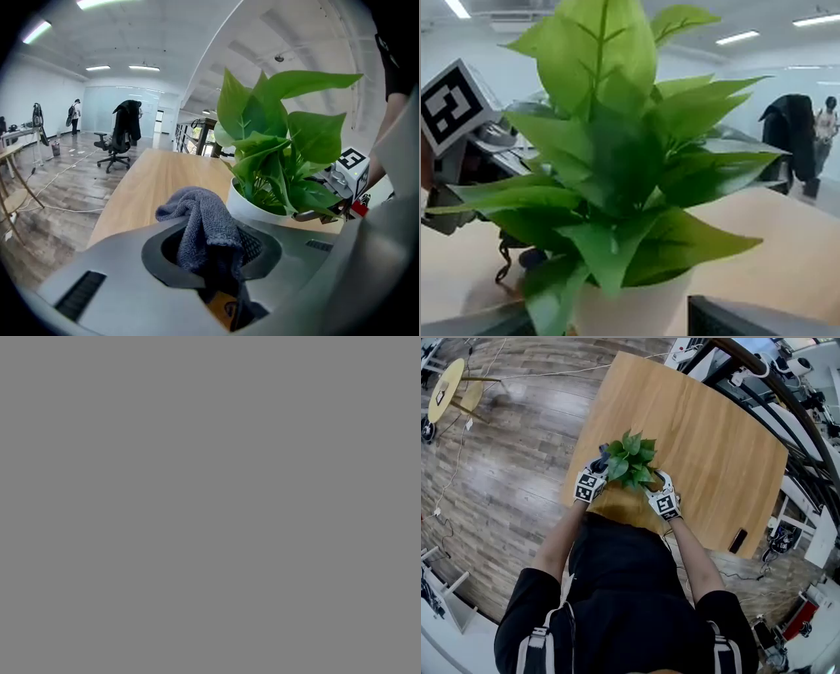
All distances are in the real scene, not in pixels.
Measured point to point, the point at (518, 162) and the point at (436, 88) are 11 cm apart.
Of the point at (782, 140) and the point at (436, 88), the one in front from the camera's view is the point at (436, 88).
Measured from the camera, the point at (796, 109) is 143 cm away.
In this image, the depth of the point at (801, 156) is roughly 152 cm.
